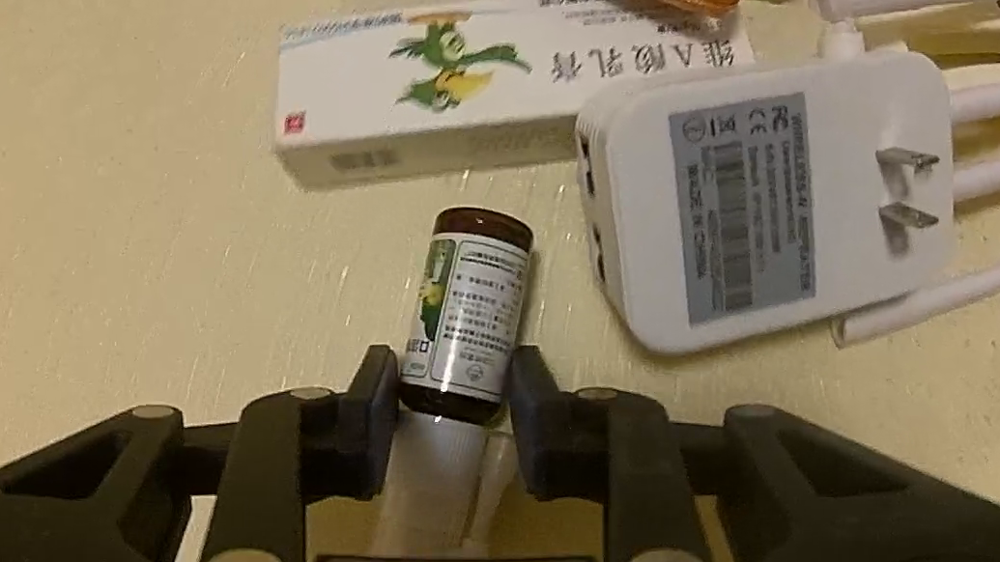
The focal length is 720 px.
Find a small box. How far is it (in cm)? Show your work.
Location: (421, 89)
Edge pixels: (277, 104), (752, 54)
Apparent span = sqrt((752 - 277)^2 + (104 - 54)^2) = 478 px
Actual span: about 12.5 cm
Depth = focal length * actual span / apparent span = 720 * 12.5 / 478 = 18.8 cm
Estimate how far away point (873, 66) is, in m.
0.138
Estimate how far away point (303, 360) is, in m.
0.182
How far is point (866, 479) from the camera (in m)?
0.074
